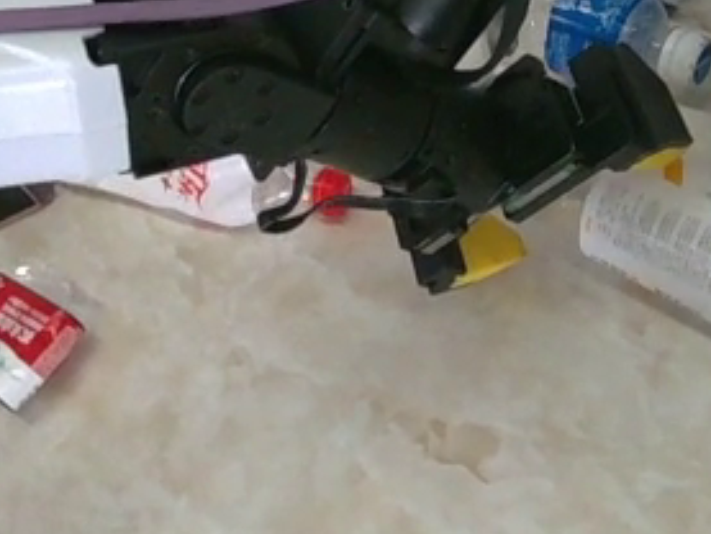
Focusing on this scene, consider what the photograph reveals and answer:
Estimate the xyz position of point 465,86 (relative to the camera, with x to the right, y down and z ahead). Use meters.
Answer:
(0.046, -0.076, 0.418)

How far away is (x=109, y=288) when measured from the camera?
66.4cm

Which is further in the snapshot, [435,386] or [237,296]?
[237,296]

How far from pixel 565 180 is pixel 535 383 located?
13.4 cm

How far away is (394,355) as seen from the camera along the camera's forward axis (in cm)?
57.1

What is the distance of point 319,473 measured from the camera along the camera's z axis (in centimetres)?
54.9

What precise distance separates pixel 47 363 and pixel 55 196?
0.159m

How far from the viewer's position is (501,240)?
21.21 inches

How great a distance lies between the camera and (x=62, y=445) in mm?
610

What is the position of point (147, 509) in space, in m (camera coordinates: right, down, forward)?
(-0.115, 0.133, 0.570)

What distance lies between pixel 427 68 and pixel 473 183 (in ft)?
0.227

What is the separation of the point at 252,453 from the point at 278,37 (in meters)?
0.289

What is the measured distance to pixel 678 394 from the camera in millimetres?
511

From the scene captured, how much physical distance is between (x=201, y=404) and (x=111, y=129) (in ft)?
0.955

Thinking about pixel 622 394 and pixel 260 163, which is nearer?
pixel 260 163

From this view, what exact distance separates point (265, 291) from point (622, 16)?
0.873ft

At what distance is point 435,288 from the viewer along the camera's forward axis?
51.9 centimetres

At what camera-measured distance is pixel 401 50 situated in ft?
1.229

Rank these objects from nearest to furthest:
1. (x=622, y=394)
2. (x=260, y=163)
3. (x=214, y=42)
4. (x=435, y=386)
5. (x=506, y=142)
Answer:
(x=214, y=42)
(x=260, y=163)
(x=506, y=142)
(x=622, y=394)
(x=435, y=386)

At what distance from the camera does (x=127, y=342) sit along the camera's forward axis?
2.087 feet

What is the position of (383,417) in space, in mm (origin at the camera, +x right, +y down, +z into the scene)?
(15, 80, 554)

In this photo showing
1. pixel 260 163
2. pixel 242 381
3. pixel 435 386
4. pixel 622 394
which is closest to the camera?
pixel 260 163

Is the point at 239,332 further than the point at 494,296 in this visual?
Yes
